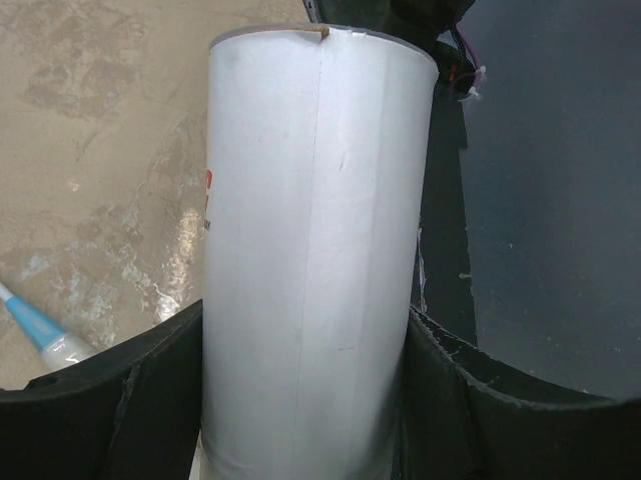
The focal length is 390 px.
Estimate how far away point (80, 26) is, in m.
0.380
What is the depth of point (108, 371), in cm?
7.8
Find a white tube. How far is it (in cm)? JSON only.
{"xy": [318, 109], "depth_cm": 8.6}
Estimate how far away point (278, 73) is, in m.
0.086
